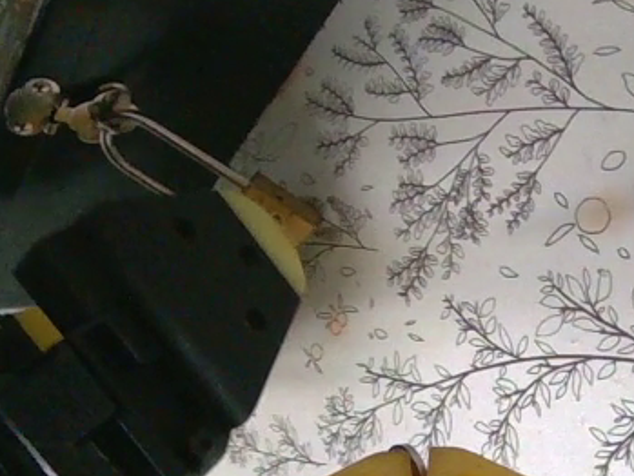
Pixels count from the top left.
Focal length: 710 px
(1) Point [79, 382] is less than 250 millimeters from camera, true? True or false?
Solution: True.
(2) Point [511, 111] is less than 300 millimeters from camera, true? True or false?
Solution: True.
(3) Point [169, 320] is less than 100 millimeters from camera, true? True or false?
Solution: False.
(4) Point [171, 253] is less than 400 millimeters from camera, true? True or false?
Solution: True.
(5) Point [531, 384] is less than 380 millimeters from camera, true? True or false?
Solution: True.
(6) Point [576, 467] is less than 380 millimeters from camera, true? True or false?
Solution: True.
